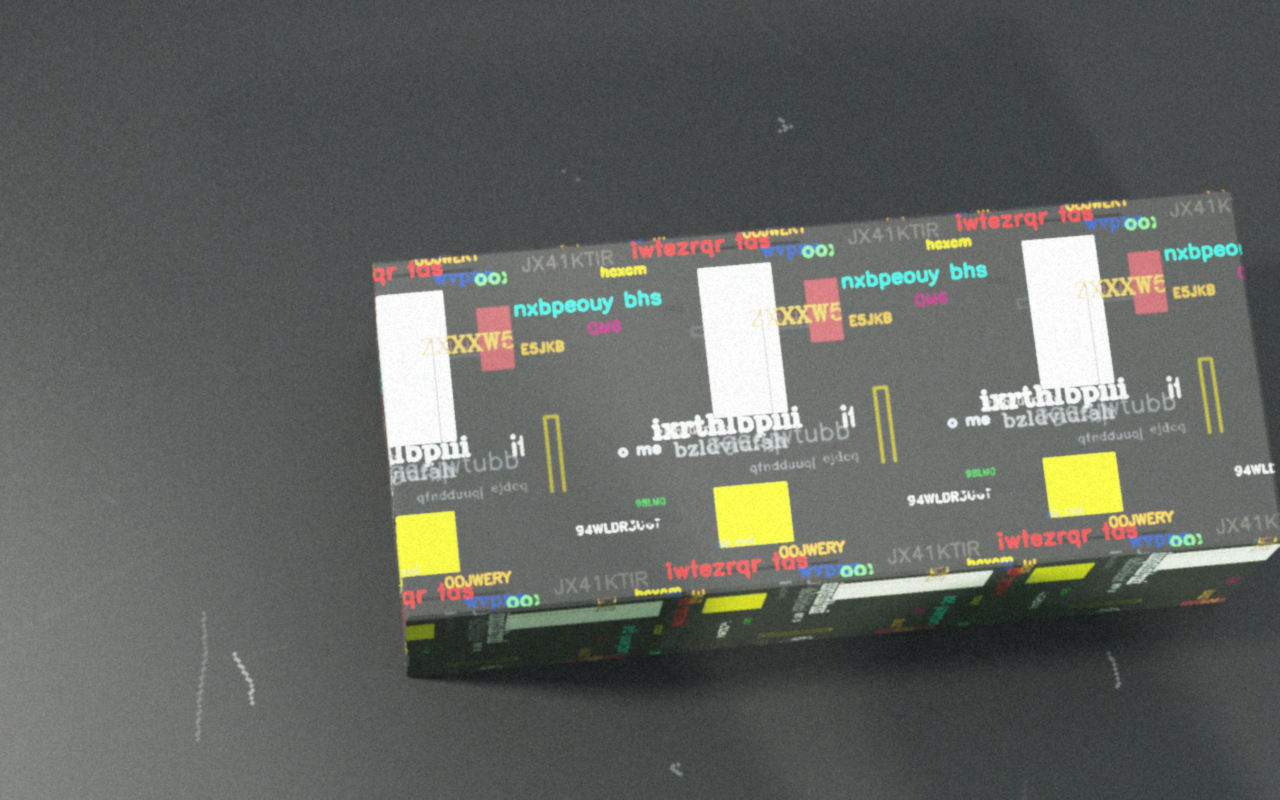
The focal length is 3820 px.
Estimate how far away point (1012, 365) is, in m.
0.803
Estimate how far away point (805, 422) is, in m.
0.797
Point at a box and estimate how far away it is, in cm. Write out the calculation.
Position in the image: (821, 431)
Edge pixels: (388, 469), (1261, 390)
Apparent size = √((1261 − 388)² + (469 − 390)²) = 877 px
Real size ≈ 18.4 cm
Depth = focal length × real size / apparent size = 3820 × 18.4 / 877 = 80.1 cm
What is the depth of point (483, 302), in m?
0.800
